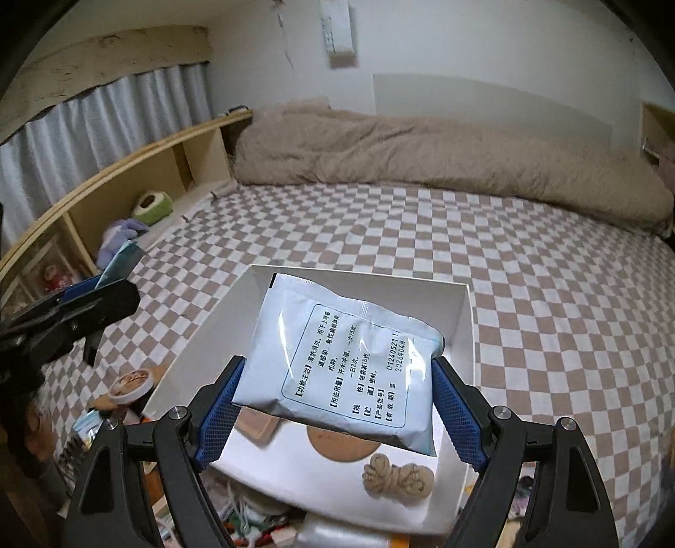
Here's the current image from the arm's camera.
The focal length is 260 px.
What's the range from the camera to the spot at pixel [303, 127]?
81.4 centimeters.
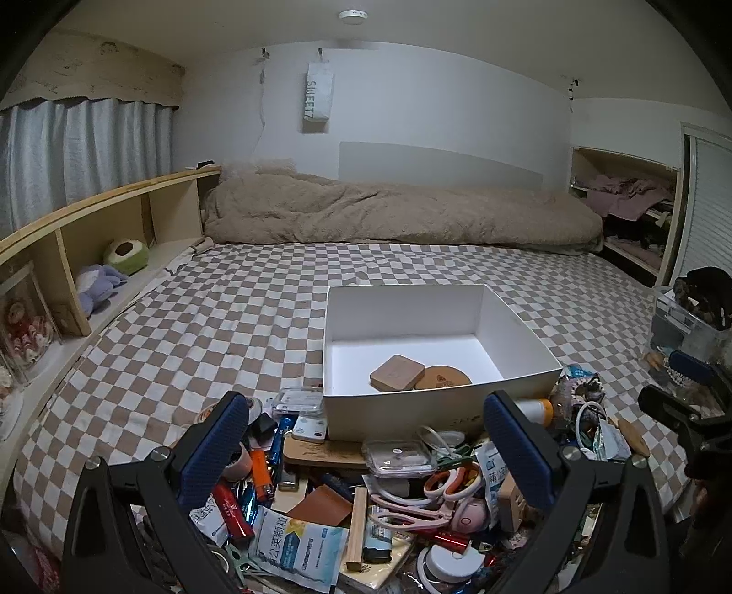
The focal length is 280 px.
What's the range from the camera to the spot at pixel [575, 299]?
71.0 centimeters.
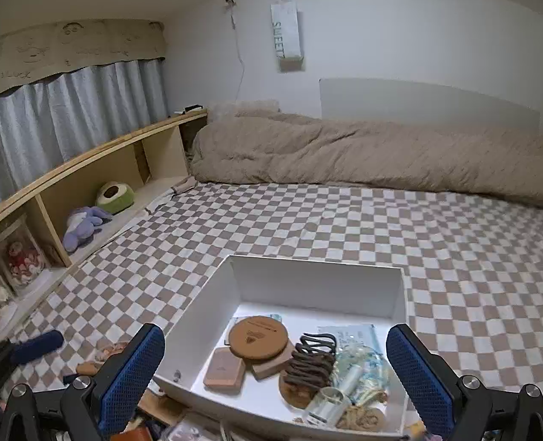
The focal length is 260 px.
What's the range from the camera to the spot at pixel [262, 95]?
119.3 centimeters.
